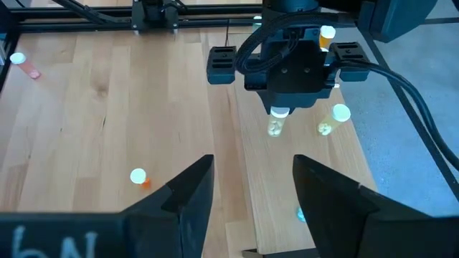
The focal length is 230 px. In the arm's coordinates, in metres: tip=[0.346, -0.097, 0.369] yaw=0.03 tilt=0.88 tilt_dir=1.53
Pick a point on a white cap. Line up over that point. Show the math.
White cap: pixel (341, 111)
Spot straight below the gripper: (215, 233)
Gap right in the image ≈ 0.171 m
Gap up in the image ≈ 0.148 m
Image right, in the arm's axes = (cos(yaw), sin(yaw)) = (cos(0.03), sin(0.03)) = (1.000, 0.030)
Image up, in the arm's axes = (-sin(yaw), cos(yaw)) = (-0.030, 1.000)
Move = gap right × image right + gap up × image up = 0.171 × (1.000, 0.030) + 0.148 × (-0.030, 1.000) = (0.167, 0.153) m
Target = tip + move = (0.346, -0.097) + (0.167, 0.153) = (0.513, 0.056) m
Length of the move = √(0.167² + 0.153²) = 0.226 m
Lined up already (within 0.02 m)? 0.226 ≥ 0.02, so no
